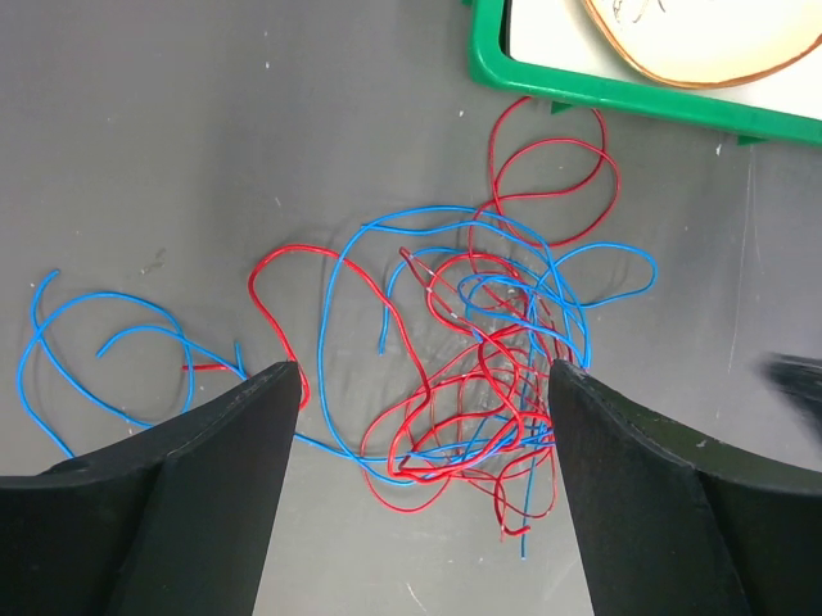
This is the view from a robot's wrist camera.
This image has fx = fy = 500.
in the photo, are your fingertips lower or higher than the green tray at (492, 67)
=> Lower.
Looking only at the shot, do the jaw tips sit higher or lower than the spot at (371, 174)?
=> Lower.
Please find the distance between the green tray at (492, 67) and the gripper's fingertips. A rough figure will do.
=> Approximately 6 in.
